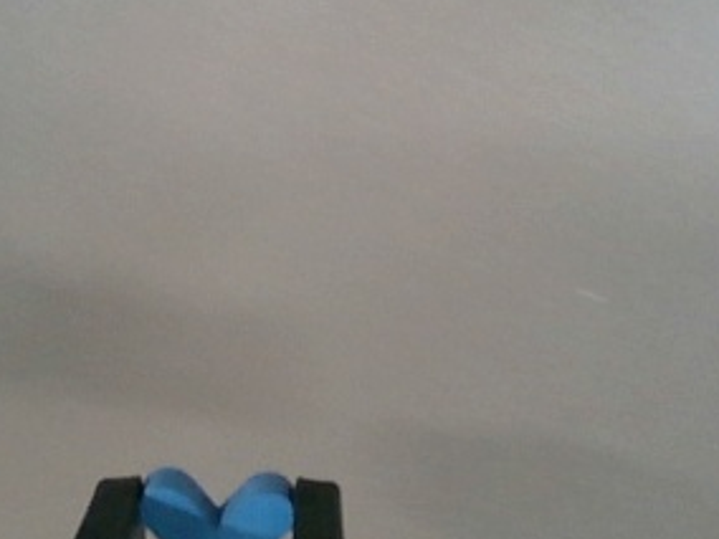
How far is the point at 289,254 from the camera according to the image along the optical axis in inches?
9.02

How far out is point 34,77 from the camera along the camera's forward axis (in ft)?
0.723

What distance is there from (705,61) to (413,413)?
103 millimetres

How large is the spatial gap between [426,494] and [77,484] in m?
0.087

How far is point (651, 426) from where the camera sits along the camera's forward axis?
23.7 cm

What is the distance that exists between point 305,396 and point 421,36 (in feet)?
0.291

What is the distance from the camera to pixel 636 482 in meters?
0.240

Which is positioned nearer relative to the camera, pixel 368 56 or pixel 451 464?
pixel 368 56

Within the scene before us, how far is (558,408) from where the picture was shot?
23.7 cm

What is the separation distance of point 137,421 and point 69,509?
3.1 cm

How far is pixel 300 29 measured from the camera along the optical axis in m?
0.216

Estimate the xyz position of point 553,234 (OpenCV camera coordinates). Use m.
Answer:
(0.043, -0.008, 0.226)

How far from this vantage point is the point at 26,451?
24.4cm

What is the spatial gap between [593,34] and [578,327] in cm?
6.6

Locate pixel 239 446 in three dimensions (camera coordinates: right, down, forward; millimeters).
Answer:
(-30, 43, 242)

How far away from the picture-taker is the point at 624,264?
22.7 centimetres

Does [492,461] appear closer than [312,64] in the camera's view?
No

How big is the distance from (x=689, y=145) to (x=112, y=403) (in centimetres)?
14.7

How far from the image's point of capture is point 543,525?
0.244 m

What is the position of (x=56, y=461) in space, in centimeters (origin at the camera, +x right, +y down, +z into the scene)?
(-7.6, 4.8, 24.4)
